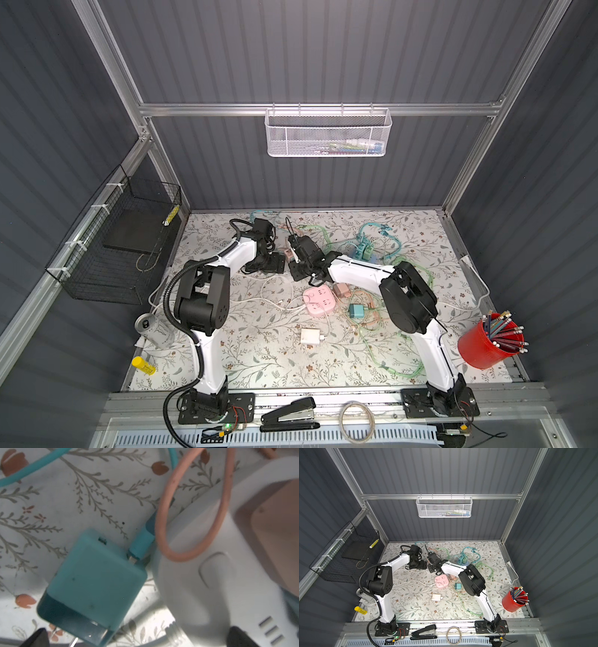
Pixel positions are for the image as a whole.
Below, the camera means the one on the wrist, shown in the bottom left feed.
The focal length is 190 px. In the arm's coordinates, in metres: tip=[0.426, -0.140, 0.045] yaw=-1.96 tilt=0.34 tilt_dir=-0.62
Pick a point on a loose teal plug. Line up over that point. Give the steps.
Loose teal plug: pixel (95, 586)
Spot straight below the gripper: (131, 606)
Error right in the image ≈ -0.020 m
Error up in the image ≈ 0.025 m
Image right, in the arm's axes = (cos(yaw), sin(yaw)) = (cos(-1.96), sin(-1.96)) = (-0.379, -0.925)
Image up, in the arm's axes = (-sin(yaw), cos(yaw)) = (0.925, -0.379)
Move = error right × image right + error up × image up = -0.020 × (-0.379, -0.925) + 0.025 × (0.925, -0.379) = (0.031, 0.009) m
Target = tip + move = (0.426, -0.140) + (0.031, 0.009) = (0.457, -0.131) m
Length of the move = √(0.031² + 0.009²) = 0.032 m
Already lined up (within 0.02 m)? 0.032 ≥ 0.02, so no
